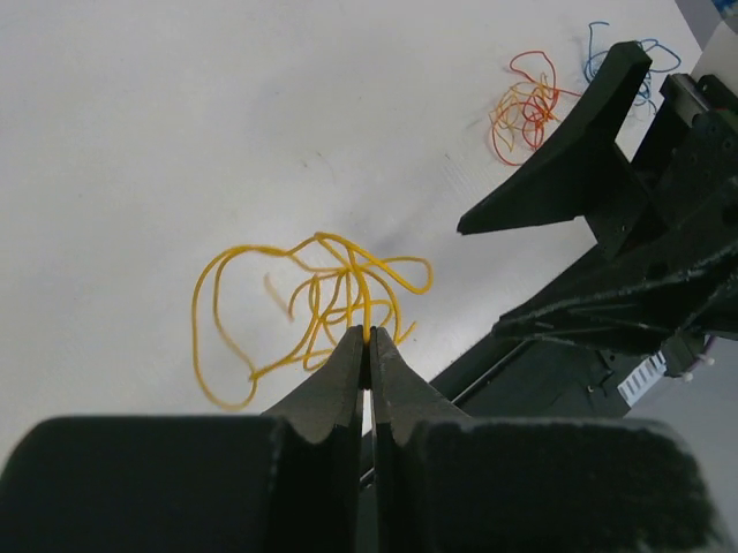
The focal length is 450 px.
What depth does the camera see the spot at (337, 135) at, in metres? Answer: approx. 0.415 m
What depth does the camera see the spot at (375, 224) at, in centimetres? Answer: approx. 42.2 cm
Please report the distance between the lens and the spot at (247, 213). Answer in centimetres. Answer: approx. 39.0 cm
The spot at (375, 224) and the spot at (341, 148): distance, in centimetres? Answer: approx. 7.6 cm
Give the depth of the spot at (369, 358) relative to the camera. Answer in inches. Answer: approx. 4.7 in
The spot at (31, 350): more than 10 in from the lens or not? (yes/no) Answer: yes
